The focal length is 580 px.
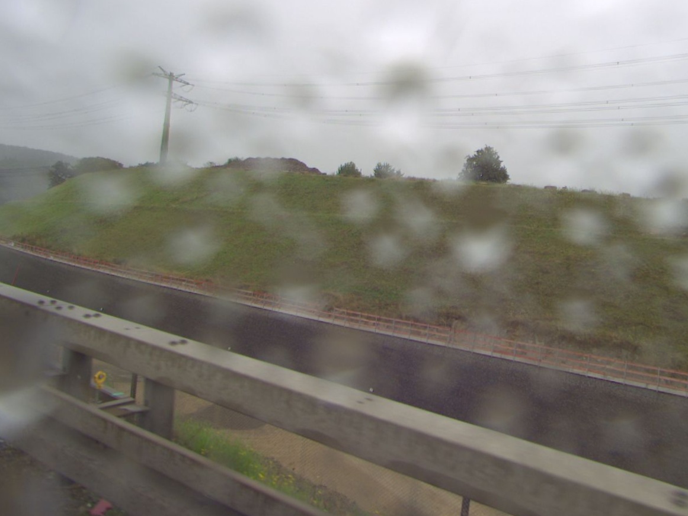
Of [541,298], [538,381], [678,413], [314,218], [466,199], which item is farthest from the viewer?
[314,218]

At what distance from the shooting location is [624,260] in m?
47.8

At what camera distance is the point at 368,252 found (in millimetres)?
65159

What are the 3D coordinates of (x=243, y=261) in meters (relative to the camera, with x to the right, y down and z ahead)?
(-12.19, 0.37, 74.47)

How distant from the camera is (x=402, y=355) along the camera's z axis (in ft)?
156

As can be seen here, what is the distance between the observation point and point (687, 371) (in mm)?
33324

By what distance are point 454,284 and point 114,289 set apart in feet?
164

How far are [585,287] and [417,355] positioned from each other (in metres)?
15.2

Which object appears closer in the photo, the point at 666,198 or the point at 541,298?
the point at 541,298

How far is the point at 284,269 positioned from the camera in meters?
68.0

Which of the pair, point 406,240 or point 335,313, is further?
point 406,240

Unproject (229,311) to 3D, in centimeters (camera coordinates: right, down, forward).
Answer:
(-1191, 549, 6392)

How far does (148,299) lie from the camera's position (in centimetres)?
7569

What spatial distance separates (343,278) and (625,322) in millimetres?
29111

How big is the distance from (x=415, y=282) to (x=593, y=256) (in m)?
16.7

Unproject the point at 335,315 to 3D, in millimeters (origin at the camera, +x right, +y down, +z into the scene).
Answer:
(-763, 5344, 57328)

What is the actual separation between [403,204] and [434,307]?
1125 inches

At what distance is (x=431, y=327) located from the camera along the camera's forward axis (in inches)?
1951

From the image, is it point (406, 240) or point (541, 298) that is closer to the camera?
point (541, 298)

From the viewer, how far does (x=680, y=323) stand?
131 ft

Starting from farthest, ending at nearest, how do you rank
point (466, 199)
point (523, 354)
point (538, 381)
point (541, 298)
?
point (466, 199)
point (541, 298)
point (523, 354)
point (538, 381)

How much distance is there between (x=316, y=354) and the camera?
2133 inches

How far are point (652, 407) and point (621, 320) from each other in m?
9.04
